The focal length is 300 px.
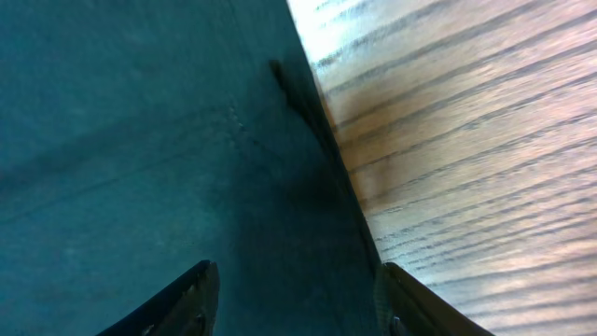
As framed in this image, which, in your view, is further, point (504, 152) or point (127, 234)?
point (127, 234)

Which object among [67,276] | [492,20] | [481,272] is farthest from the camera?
[67,276]

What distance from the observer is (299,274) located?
129mm

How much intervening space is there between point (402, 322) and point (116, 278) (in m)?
0.130

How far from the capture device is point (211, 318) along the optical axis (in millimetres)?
90

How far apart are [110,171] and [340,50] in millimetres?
106

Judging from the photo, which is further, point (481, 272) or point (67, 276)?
point (67, 276)

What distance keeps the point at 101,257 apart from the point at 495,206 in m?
0.169

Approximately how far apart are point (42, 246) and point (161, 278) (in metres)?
0.060

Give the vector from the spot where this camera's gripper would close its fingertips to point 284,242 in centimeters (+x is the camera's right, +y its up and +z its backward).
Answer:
(-0.4, 0.3, -3.1)

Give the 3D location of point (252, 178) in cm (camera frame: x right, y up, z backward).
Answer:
(-1.7, -0.5, -12.1)

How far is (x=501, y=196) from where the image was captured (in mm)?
112

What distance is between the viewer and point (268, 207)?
0.123 metres

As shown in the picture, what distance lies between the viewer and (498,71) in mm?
102

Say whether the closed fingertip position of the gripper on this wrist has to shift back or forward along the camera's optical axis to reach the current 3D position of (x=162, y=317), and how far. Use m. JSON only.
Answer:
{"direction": "back", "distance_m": 0.035}

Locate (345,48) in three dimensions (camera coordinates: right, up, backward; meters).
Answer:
(0.017, 0.042, -0.106)

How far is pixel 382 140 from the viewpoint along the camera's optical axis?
0.367 ft

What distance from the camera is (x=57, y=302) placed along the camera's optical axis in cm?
14.8

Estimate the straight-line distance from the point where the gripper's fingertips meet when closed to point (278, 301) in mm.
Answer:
47

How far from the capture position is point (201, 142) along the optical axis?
120 mm

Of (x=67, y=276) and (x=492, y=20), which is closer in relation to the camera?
(x=492, y=20)

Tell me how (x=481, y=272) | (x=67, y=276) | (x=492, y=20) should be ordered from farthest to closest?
(x=67, y=276) → (x=481, y=272) → (x=492, y=20)

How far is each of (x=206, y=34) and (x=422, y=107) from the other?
0.082 metres

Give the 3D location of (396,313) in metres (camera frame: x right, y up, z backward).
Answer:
(0.026, -0.037, -0.077)

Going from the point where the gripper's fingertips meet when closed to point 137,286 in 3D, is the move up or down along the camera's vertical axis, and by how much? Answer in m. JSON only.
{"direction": "down", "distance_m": 0.021}

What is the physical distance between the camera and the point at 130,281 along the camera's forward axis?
14.0 centimetres
